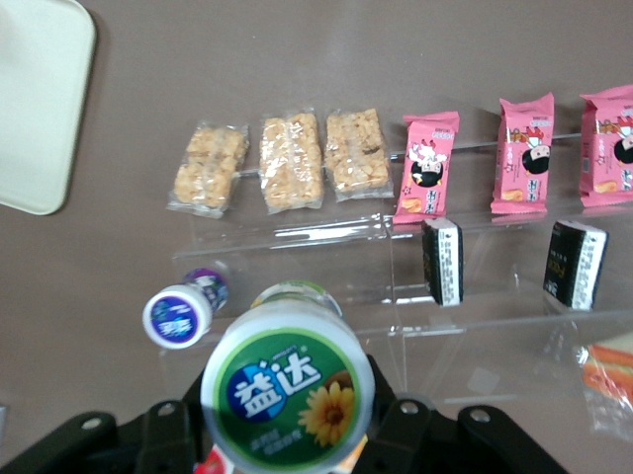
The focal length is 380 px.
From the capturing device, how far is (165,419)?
0.329 ft

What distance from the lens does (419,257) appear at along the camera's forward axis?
0.48 m

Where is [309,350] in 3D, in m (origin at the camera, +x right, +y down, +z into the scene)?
(-0.004, 0.035, 0.117)

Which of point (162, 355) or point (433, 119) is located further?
point (162, 355)

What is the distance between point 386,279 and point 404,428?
400 mm

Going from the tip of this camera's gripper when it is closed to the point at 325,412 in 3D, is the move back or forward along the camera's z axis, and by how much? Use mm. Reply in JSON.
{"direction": "back", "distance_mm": 38}

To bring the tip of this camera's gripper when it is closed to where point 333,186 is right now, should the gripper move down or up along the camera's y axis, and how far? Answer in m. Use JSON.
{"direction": "up", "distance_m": 0.111}

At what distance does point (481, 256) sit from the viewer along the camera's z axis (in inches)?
18.86

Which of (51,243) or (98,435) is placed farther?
(51,243)

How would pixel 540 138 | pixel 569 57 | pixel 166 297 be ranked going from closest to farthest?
pixel 166 297 → pixel 540 138 → pixel 569 57

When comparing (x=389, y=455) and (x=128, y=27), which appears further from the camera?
(x=128, y=27)

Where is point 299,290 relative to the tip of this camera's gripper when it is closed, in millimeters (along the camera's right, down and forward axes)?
(0, -29, 22)

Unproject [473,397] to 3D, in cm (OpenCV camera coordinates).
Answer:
(20.4, 21.5, 50.7)

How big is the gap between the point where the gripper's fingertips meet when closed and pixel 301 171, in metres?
0.30

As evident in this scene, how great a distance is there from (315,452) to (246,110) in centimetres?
42.2

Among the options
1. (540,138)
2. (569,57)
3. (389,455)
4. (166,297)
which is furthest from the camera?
(569,57)

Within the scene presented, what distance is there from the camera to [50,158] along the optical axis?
0.48 meters

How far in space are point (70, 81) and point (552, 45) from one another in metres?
0.58

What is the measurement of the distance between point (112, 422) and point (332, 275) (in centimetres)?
39.7

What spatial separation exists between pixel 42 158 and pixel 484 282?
1.926ft

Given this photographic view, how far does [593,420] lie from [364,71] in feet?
1.39

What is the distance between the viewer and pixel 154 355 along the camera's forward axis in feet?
1.72

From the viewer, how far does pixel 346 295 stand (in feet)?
1.62

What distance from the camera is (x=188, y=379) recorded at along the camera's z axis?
0.52 meters

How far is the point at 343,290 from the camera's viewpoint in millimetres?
494

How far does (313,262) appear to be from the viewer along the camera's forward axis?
0.49 meters

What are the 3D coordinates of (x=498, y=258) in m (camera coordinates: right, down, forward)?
(0.224, 0.026, 0.478)
